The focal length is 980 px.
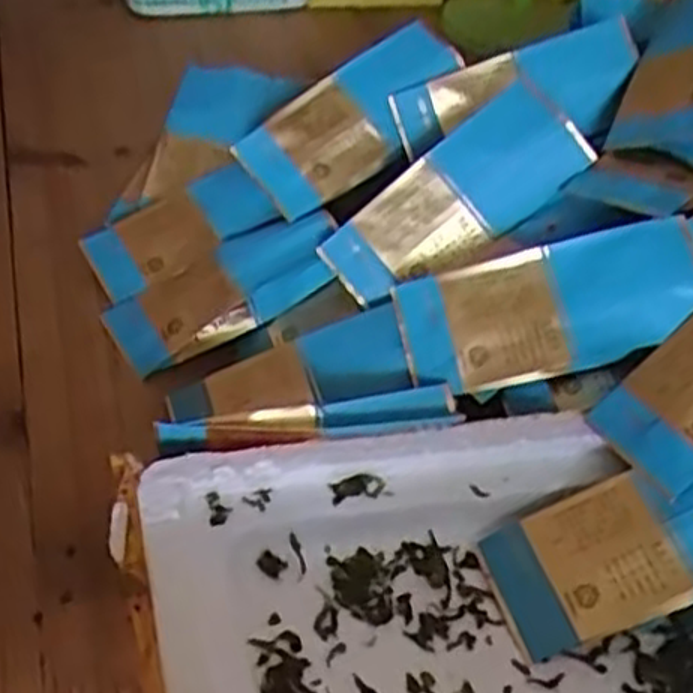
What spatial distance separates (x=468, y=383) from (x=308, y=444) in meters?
0.08

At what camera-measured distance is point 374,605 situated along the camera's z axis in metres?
0.38

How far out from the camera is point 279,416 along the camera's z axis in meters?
0.41

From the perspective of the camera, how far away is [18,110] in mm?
760

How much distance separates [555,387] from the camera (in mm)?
446

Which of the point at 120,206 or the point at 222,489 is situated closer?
the point at 222,489

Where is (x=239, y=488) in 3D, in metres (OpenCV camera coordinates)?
(-0.042, 0.055, 0.382)

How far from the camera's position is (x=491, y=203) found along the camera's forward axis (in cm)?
47.7

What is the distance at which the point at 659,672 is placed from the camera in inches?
14.69

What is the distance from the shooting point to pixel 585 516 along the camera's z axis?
15.55 inches

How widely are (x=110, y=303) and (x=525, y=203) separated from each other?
8.65 inches

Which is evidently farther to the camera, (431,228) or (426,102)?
(426,102)

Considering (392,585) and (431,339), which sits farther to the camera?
(431,339)

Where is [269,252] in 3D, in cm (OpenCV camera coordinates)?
(-4.0, -4.9, 51.1)

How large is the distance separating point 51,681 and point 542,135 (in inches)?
12.77

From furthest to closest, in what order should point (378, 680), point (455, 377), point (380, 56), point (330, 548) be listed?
point (380, 56), point (455, 377), point (330, 548), point (378, 680)

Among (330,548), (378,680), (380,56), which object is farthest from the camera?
(380,56)

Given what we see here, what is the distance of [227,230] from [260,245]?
0.03 metres

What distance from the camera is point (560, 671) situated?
14.50 inches

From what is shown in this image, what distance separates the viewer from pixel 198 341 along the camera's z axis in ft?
1.60

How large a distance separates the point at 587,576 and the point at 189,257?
27.2 centimetres

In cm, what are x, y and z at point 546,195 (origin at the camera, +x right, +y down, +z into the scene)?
(9.4, -7.1, 47.3)

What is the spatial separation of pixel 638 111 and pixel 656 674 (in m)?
0.27
